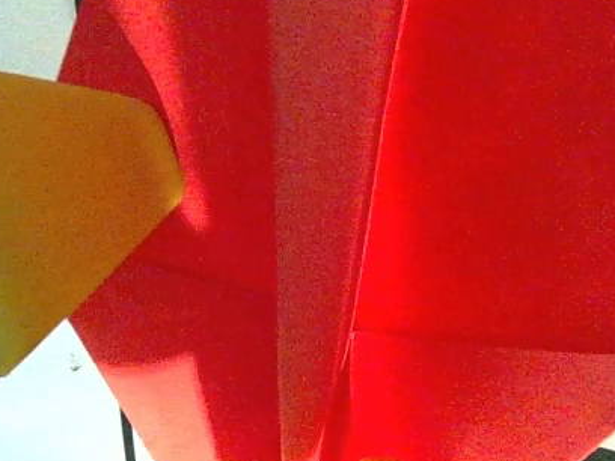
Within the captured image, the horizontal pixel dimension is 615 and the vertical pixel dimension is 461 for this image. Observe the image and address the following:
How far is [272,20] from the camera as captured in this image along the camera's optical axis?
0.102 meters

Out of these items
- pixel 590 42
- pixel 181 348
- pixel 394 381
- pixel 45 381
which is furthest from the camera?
pixel 45 381

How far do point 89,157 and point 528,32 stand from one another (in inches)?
2.40

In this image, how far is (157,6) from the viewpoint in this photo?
0.368 feet

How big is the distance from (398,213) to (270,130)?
0.027 metres

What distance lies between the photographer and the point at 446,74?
0.296ft

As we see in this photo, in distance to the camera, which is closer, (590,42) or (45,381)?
(590,42)

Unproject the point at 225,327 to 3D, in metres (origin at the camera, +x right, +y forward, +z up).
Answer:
(-0.017, 0.120, -0.020)

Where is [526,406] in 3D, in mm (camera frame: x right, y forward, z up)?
(35, 95, -28)

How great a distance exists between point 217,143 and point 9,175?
51 mm

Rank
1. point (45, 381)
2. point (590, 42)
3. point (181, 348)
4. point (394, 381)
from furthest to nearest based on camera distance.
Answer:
point (45, 381), point (181, 348), point (394, 381), point (590, 42)

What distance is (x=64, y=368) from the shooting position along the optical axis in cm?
16.1

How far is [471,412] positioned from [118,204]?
0.067 meters

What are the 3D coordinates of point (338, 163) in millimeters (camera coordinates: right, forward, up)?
(5, 101, 11)

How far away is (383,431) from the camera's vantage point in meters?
0.109

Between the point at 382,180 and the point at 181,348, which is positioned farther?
the point at 181,348

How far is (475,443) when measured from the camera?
10.1 cm

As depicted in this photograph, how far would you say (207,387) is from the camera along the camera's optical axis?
0.410 ft

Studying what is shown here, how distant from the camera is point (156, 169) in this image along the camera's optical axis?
0.277ft

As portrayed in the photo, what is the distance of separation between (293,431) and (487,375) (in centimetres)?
3.9

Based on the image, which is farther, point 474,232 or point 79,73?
point 79,73

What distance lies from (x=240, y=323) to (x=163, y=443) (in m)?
0.041

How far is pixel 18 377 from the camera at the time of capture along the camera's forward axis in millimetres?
174
